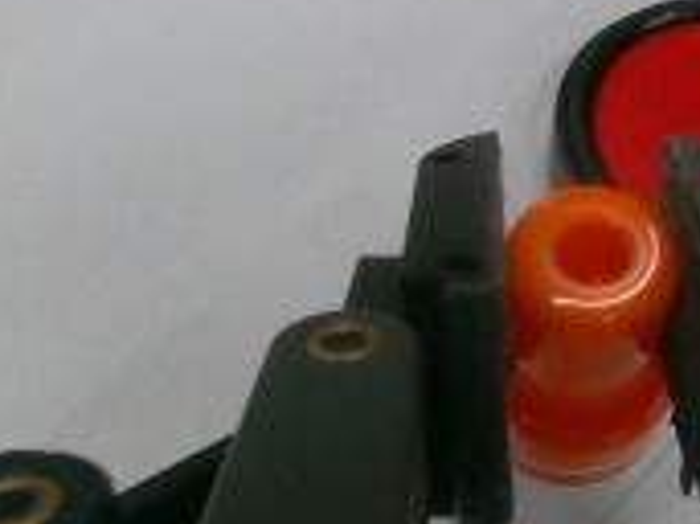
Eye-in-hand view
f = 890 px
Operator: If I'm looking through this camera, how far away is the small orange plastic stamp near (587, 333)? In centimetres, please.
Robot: 9.3
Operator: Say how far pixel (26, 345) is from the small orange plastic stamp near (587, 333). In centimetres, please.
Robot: 9.1
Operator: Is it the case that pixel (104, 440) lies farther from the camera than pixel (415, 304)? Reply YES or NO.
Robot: YES.
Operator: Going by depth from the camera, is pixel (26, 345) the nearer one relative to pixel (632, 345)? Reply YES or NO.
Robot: NO.
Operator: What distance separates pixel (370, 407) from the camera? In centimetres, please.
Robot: 6.9
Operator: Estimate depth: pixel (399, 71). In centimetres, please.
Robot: 17.3
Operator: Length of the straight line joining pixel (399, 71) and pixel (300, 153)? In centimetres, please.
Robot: 2.6
